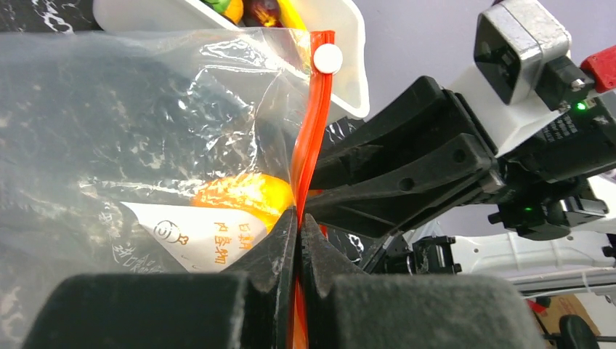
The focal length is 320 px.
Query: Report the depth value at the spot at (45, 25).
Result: ~378 millimetres
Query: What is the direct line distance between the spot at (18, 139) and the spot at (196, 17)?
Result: ~230 millimetres
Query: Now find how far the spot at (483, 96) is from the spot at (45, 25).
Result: ~483 millimetres
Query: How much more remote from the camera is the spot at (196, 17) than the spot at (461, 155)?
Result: ~195 millimetres
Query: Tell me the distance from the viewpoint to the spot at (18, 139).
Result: ~319 millimetres
